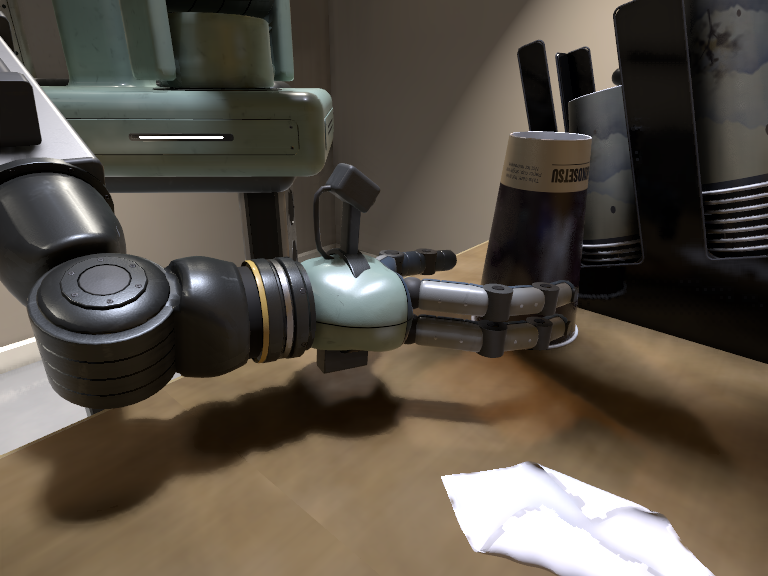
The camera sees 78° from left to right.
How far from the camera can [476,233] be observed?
229.6 cm

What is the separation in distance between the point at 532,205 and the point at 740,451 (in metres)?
0.20

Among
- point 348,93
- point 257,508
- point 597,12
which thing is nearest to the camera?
point 257,508

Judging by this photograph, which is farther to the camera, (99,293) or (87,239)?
(87,239)

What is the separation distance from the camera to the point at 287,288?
0.26 m

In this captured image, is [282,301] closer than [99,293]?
No

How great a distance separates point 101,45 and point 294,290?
55.9 centimetres

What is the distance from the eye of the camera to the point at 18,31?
693 millimetres

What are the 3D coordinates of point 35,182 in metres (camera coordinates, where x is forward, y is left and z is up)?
(0.255, 0.186, 0.056)

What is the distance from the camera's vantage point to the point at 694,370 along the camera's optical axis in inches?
13.84

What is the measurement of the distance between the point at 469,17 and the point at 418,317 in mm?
2097

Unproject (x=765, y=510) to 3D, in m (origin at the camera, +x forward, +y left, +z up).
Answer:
(0.237, -0.190, -0.111)

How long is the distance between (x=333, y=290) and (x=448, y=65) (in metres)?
2.14

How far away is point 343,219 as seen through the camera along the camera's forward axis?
0.28 m

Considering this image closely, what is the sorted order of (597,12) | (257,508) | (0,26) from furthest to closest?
(597,12)
(0,26)
(257,508)

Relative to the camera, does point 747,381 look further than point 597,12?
No

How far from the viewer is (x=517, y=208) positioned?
352mm

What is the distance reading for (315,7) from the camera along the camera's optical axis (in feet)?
7.99

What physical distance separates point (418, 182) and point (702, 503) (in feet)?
7.51

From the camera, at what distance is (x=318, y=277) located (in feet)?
0.88

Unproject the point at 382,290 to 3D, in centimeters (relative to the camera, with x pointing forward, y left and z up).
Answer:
(26.6, 0.1, -0.1)

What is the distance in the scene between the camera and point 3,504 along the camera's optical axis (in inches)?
9.30

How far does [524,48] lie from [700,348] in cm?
28.8
